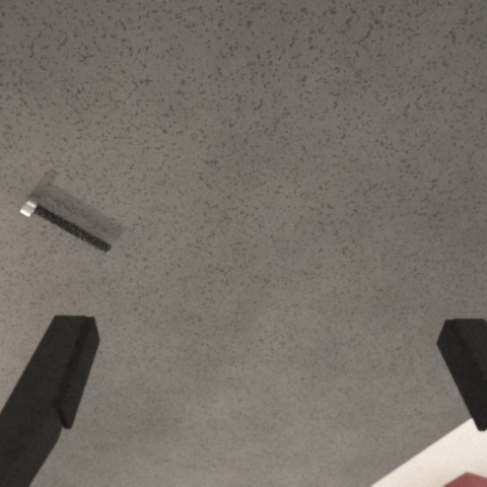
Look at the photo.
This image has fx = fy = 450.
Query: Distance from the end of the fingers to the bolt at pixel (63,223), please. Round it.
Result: 13 centimeters
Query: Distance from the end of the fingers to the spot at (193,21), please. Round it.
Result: 12 centimeters
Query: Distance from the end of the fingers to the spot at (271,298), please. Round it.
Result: 13 centimeters
